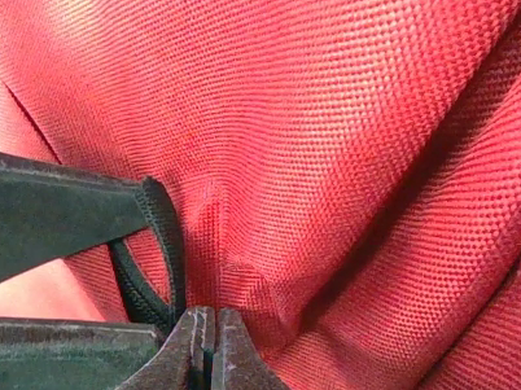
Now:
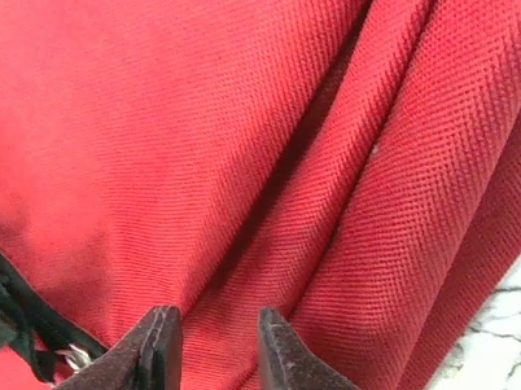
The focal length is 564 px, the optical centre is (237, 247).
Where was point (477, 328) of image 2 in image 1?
out of view
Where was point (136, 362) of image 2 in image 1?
on the gripper
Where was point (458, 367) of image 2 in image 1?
out of view
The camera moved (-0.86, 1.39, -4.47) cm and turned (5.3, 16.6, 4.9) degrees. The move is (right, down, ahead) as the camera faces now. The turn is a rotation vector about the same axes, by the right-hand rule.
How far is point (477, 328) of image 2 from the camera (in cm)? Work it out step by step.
Same point in image 1: out of view, so can't triangulate
Depth by eye ~ 16.2 cm
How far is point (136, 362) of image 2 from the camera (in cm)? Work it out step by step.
Same point in image 1: it moves with the camera, so can't triangulate
Depth by eye ~ 10.3 cm
